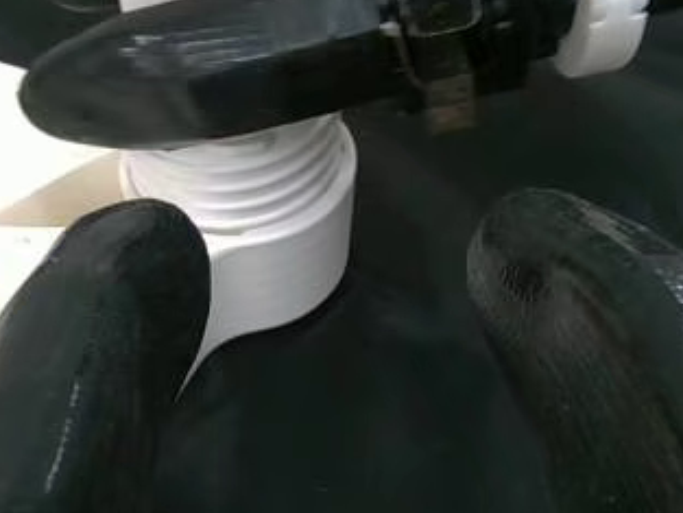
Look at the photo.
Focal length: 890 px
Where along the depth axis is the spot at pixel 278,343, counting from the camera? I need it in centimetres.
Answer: 22.7
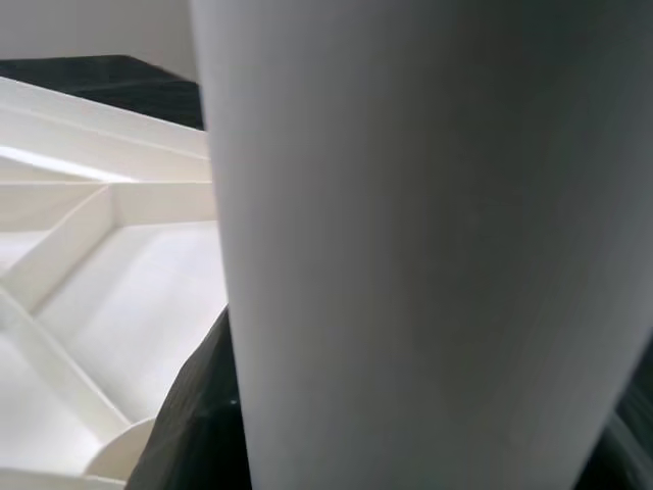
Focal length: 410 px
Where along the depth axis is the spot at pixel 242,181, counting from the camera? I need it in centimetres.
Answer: 5.2
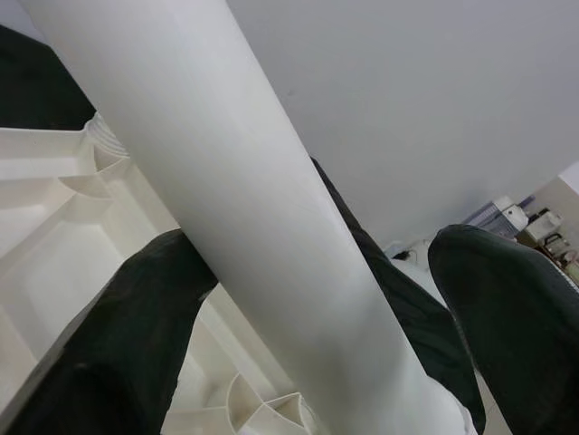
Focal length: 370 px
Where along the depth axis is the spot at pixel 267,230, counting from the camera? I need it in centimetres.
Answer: 7.2
